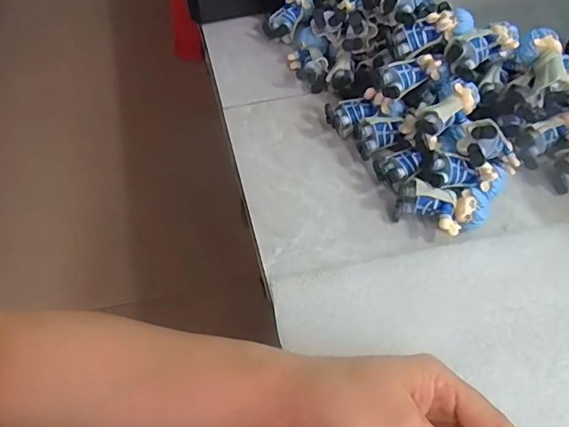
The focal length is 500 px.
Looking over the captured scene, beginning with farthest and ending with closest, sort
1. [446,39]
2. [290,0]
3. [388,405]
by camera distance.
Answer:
[290,0], [446,39], [388,405]

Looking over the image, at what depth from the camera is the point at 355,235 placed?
354mm

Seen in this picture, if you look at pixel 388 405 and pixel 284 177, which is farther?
pixel 284 177

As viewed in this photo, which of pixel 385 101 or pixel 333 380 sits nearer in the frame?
pixel 333 380

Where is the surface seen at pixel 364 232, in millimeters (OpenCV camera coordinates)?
(57, 13, 356)

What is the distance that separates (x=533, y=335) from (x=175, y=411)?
22.4 centimetres

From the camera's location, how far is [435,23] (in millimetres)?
369

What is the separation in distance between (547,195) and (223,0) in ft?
1.072

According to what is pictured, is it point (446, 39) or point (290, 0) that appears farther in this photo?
point (290, 0)

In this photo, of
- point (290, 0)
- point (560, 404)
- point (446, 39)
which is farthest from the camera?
point (290, 0)

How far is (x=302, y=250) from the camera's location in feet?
1.140

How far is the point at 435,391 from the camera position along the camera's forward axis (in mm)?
250

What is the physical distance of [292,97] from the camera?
431 millimetres

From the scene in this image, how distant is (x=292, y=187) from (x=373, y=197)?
0.061m

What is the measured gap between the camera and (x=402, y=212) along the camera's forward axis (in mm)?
361

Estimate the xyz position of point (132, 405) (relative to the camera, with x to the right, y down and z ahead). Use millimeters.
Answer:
(-85, 107, 277)

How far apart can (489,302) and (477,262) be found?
1.09 inches

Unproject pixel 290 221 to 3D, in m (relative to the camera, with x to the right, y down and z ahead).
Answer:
(0.004, 0.006, 0.360)

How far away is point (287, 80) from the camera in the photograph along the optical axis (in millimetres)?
441

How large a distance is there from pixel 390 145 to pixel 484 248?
4.09 inches

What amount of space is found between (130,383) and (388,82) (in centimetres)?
27.2

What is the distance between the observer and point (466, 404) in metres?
0.245

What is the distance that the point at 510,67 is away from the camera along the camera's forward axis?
388 mm
